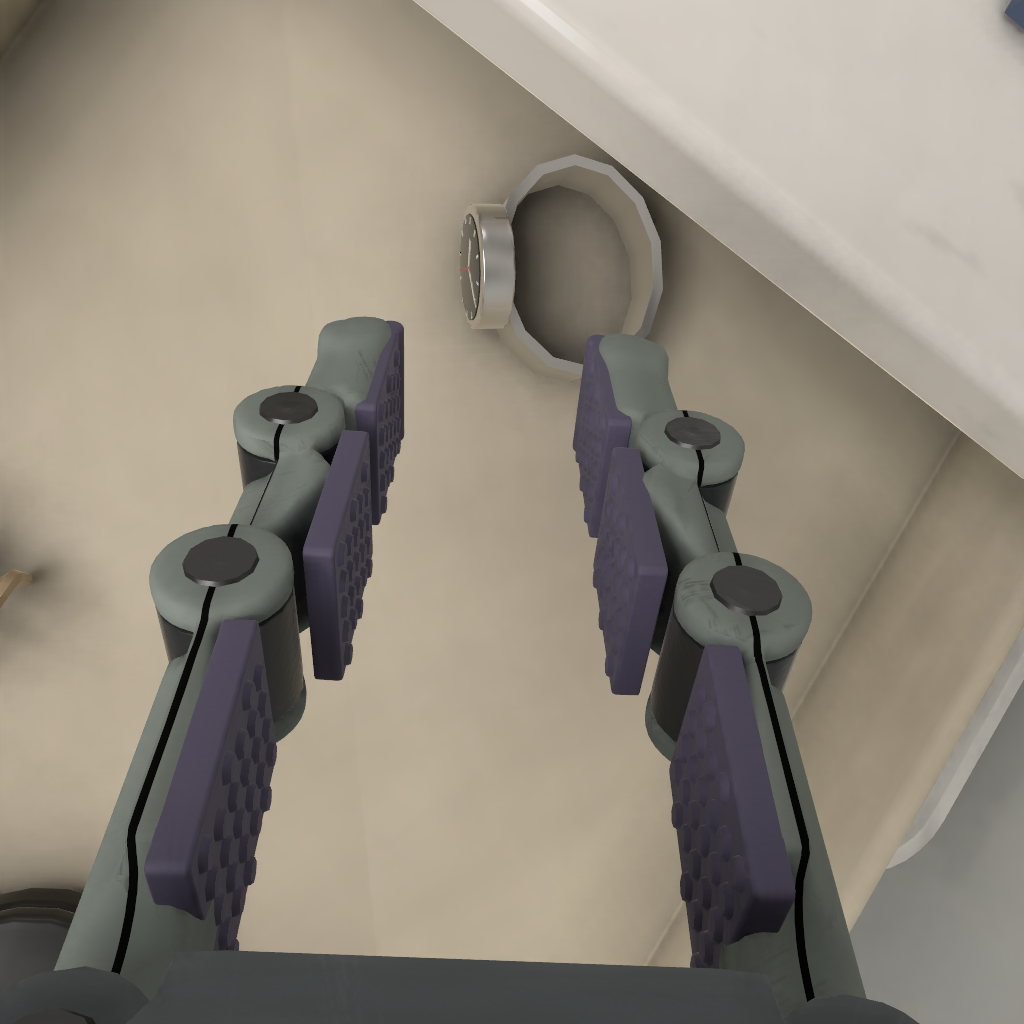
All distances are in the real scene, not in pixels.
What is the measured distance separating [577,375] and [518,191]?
5.4 cm

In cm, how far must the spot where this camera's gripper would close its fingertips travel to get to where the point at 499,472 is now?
13.1

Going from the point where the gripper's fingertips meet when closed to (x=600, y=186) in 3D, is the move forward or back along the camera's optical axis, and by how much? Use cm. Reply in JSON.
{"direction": "forward", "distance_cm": 12.4}

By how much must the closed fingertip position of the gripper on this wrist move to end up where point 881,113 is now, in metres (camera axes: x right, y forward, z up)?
(0.063, 0.003, 0.053)

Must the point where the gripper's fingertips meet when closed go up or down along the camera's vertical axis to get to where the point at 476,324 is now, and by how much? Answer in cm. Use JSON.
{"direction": "up", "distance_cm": 4.1}

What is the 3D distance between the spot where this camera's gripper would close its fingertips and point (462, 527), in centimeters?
13.1

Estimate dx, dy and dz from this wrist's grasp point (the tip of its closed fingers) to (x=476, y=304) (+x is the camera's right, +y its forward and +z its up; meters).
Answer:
(-0.006, 0.103, 0.046)

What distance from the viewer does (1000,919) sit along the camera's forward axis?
898 mm

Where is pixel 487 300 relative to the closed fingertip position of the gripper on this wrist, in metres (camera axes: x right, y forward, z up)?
(-0.003, 0.098, 0.046)

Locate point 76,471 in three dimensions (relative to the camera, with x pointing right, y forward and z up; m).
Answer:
(-0.120, 0.244, 0.011)

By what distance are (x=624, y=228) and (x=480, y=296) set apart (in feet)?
0.201

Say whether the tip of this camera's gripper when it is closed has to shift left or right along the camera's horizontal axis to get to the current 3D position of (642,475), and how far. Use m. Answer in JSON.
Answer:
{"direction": "right", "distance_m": 0.021}

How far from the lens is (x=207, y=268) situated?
0.249m

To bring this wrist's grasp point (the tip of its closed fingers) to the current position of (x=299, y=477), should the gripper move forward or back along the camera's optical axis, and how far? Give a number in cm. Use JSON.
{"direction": "back", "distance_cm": 2.9}

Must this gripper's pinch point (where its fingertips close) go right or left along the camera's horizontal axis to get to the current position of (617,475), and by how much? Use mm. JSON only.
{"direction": "right", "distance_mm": 17}

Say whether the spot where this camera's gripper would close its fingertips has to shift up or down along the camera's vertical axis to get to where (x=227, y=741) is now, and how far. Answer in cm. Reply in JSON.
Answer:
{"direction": "down", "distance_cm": 3.1}

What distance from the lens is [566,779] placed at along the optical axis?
0.280 metres

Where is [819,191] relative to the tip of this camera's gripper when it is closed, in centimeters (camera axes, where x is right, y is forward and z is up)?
(5.2, 0.2, 4.0)

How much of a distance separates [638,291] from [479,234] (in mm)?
61

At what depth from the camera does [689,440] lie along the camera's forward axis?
0.121 metres
